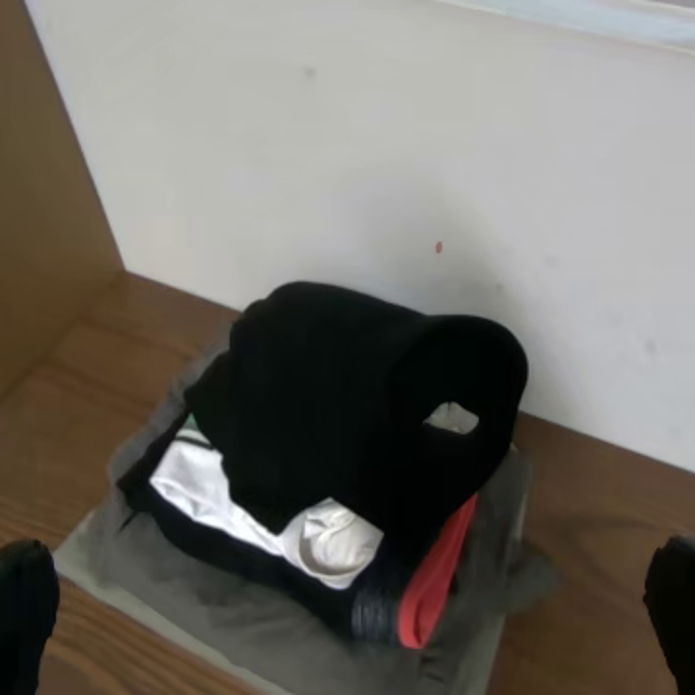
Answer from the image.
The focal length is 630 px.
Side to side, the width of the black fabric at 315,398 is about 22.3cm.
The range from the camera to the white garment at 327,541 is 43.1cm.
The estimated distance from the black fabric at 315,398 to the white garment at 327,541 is 9.8cm.
